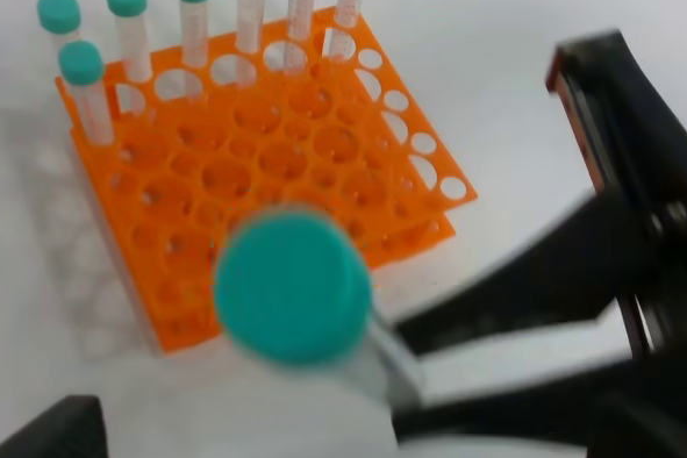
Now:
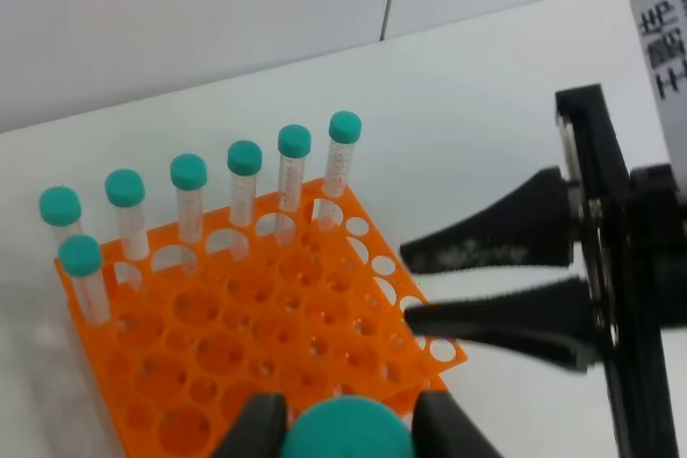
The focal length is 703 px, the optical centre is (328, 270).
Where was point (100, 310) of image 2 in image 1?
[103, 131]
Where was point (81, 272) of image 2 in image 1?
[82, 80]
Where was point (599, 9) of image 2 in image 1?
out of view
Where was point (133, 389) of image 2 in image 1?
[138, 212]
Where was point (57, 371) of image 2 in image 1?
[62, 196]
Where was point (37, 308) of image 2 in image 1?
[39, 134]
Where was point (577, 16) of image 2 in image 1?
out of view
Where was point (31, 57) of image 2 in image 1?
out of view
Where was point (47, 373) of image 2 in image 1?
[51, 198]
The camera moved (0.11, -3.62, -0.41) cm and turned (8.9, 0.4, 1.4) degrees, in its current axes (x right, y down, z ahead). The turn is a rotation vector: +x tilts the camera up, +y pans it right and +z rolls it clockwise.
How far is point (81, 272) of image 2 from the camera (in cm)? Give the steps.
Same point in image 1: (82, 80)
Lens distortion: small
Corrected for the turn = (82, 80) rotated by (-8.9, -0.4, -1.4) degrees = (80, 199)
Parallax in y = 199 − 272 = -73 px
Pixels from centre = 199 − 270 = -71 px
Depth = (focal length × move down − pixels from centre × move ahead) / parallax = (703 × (-3.62) − (-71) × (-0.41)) / (-73) = (-2544.86 − 29.11) / (-73) = -2573.97 / (-73) = 35.3 cm
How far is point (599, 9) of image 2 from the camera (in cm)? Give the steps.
Same point in image 1: out of view, so can't triangulate
Depth ≈ 77.7 cm
